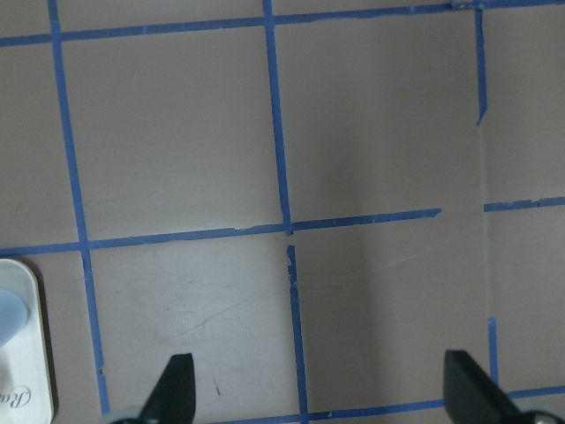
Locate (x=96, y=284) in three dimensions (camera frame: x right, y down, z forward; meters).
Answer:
(-0.224, 0.085, 0.487)

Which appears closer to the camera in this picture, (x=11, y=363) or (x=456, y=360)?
(x=456, y=360)

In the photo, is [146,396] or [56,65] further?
[146,396]

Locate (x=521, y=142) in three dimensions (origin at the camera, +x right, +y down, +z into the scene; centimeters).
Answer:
(28.4, -8.5, 49.2)

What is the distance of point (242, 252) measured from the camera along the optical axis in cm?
49.0

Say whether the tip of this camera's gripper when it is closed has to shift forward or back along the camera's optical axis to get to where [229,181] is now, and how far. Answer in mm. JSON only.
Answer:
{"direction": "forward", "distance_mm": 323}

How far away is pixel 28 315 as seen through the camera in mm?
484

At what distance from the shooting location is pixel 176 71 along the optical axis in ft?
1.542

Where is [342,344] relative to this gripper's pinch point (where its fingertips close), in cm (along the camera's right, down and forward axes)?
(5.8, 10.3, 34.3)

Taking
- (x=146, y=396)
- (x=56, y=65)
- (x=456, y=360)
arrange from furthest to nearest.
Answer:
1. (x=146, y=396)
2. (x=56, y=65)
3. (x=456, y=360)

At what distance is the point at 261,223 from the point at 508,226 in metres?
0.301

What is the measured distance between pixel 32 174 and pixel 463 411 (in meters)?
0.503

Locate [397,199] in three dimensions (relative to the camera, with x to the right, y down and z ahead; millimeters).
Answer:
(135, -17, 491)

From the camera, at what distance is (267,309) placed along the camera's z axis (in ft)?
1.630

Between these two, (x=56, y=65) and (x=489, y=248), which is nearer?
(x=56, y=65)

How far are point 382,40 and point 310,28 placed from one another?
3.36 inches

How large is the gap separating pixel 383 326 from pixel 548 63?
372mm

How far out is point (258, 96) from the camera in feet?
1.561

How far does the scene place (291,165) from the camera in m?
0.484

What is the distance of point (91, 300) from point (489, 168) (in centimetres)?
50.3

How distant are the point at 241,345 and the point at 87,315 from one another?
187 mm

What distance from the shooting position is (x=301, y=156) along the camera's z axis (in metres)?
0.483

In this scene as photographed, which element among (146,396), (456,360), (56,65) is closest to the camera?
(456,360)

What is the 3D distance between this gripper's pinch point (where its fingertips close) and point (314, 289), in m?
0.339

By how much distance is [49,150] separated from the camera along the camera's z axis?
473 mm

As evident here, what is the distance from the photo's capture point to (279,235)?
0.490m

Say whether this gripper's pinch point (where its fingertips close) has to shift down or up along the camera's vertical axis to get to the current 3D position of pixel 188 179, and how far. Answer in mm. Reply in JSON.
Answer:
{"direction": "up", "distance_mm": 97}
